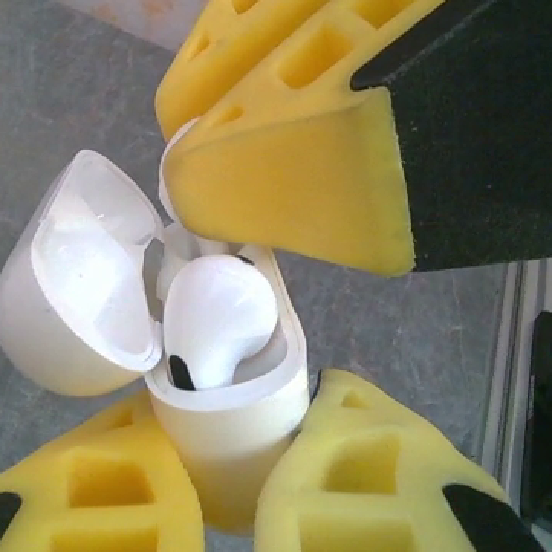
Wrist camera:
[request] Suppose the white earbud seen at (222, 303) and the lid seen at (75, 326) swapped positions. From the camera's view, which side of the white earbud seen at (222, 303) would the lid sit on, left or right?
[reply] Right.
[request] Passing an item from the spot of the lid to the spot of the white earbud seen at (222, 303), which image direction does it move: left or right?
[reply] Right.
